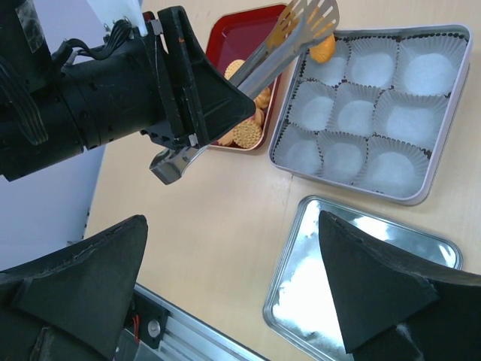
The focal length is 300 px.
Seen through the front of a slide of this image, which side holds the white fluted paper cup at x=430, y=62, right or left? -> right
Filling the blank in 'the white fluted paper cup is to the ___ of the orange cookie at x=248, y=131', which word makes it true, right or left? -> right
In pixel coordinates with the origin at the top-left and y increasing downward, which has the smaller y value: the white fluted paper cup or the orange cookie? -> the white fluted paper cup
